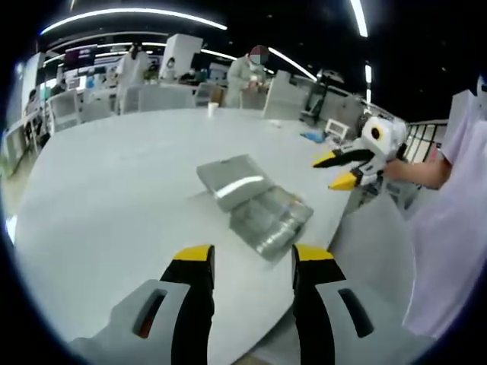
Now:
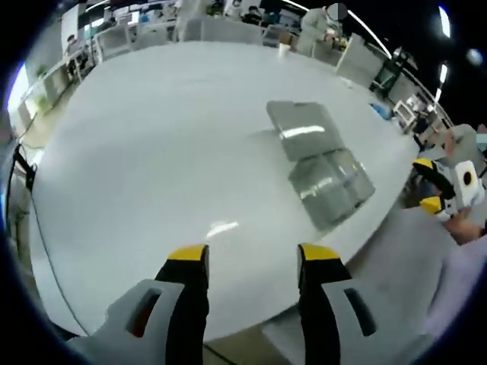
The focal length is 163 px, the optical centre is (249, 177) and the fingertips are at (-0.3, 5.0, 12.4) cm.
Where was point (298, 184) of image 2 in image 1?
[239, 229]
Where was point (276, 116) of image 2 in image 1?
[206, 179]
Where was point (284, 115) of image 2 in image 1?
[213, 176]
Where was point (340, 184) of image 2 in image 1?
[275, 218]
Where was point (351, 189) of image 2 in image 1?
[289, 219]
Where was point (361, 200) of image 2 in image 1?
[302, 223]
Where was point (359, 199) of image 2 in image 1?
[299, 223]
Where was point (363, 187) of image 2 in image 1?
[300, 212]
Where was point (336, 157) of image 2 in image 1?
[268, 197]
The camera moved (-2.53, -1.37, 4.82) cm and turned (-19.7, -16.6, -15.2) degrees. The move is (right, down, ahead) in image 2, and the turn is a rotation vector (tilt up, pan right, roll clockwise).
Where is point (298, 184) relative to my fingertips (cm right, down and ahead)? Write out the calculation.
In image 1: (239, 229)
Lens distortion: too large to triangulate
Depth ≈ 26.5 cm
Right of the camera ≈ 8.3 cm
Down from the camera ≈ 1.2 cm
From the fingertips = (right, down, depth) − fingertips = (8.3, 1.2, 26.5) − (-0.3, 5.0, 12.4) = (8.6, -3.8, 14.1) cm
Between the fingers? no
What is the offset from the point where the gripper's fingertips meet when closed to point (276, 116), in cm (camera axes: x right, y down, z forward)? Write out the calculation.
In image 1: (206, 179)
Lens distortion: too large to triangulate
Depth ≈ 26.9 cm
Right of the camera ≈ 4.8 cm
Down from the camera ≈ -10.7 cm
From the fingertips = (right, down, depth) − fingertips = (4.8, -10.7, 26.9) − (-0.3, 5.0, 12.4) = (5.1, -15.7, 14.5) cm
Between the fingers? no
